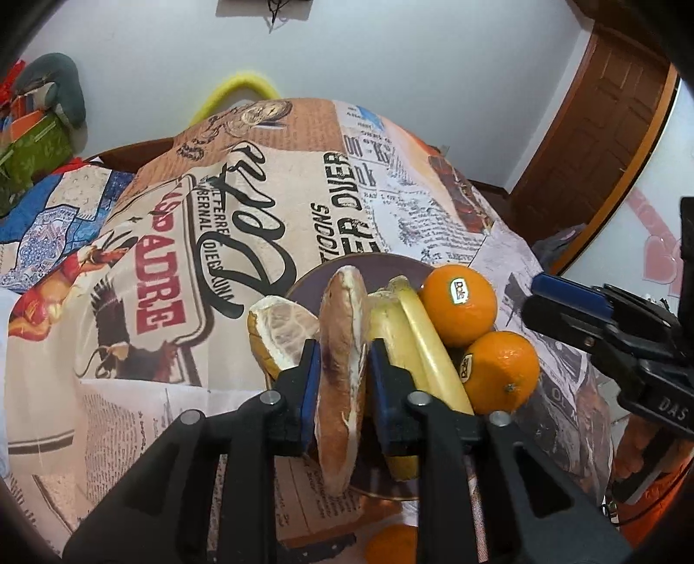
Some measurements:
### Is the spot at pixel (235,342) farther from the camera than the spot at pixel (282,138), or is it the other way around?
the spot at pixel (282,138)

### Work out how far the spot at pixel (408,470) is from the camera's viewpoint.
109 millimeters

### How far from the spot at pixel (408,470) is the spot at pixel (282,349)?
94 millimeters

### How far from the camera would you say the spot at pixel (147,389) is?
115 millimeters

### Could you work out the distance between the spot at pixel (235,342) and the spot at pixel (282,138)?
331 millimeters

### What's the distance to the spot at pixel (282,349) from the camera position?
137 millimeters

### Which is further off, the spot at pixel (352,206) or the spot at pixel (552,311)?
the spot at pixel (352,206)

